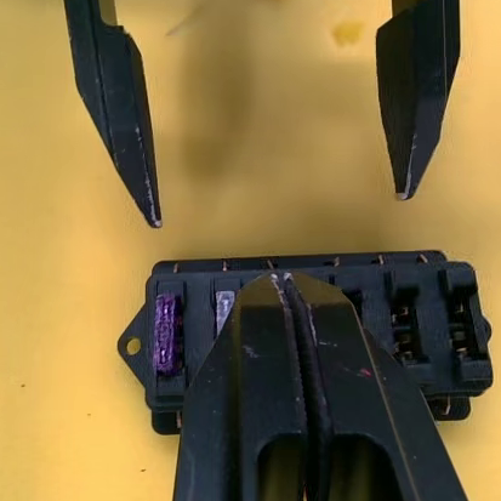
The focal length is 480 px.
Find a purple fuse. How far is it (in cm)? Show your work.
Pixel: (169, 351)
Edge pixels: (168, 294), (168, 375)
Size in the image = 375 − 294 = 81 px
True size ≈ 2.0 cm
Depth = focal length × true size ÷ size in the image = 480 × 2.0 ÷ 81 = 11.9 cm
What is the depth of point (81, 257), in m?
0.155
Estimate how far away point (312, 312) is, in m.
0.076
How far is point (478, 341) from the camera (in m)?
0.124
